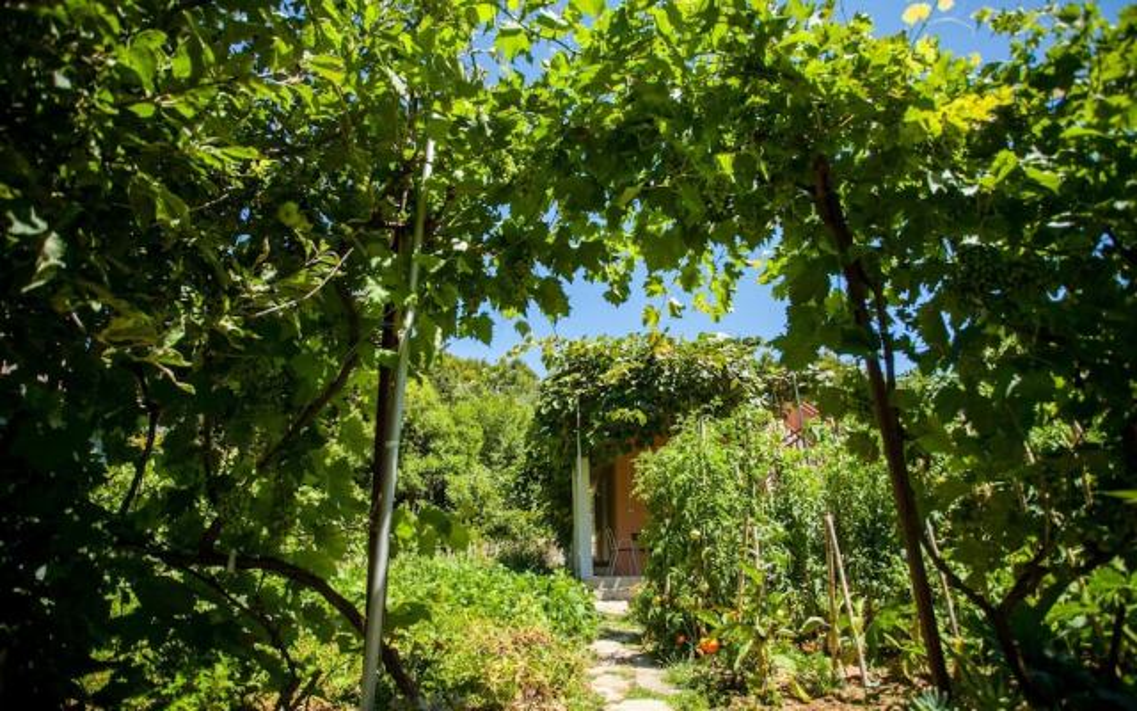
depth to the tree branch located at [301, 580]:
9.6 feet
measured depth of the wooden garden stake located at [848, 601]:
16.5 feet
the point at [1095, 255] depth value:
7.7 feet
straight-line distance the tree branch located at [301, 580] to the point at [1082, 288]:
8.9 feet
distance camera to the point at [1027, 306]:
7.6 feet
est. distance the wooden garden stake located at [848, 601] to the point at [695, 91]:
11.8 feet
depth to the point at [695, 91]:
8.7 feet
